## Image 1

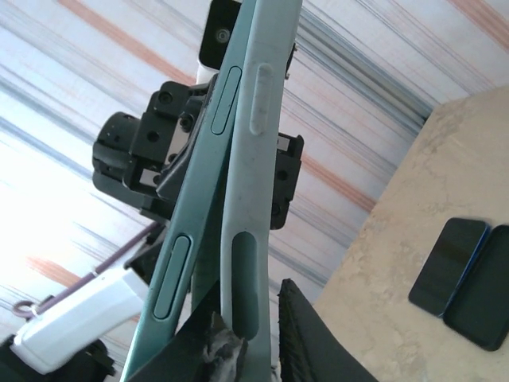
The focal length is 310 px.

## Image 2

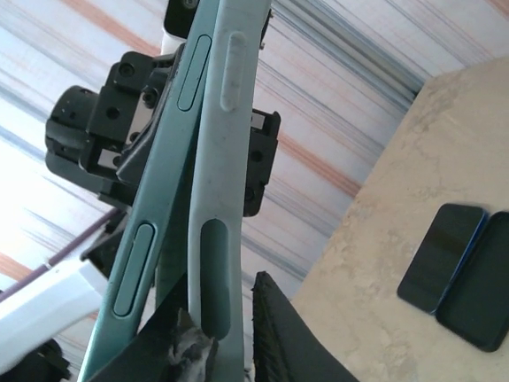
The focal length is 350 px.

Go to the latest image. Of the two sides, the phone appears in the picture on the right.
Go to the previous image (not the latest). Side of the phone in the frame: right.
